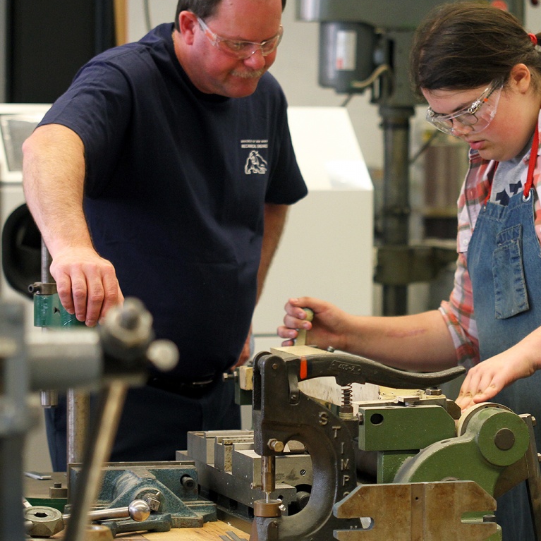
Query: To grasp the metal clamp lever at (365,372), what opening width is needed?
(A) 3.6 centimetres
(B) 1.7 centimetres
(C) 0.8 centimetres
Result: (A)
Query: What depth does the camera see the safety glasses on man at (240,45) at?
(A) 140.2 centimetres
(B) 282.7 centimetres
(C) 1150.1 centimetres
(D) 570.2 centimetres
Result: (B)
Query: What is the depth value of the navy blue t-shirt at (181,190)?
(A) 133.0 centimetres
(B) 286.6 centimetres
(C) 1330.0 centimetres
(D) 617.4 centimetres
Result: (B)
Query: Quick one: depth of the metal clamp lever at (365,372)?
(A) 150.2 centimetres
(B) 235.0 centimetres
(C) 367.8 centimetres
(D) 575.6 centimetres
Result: (B)
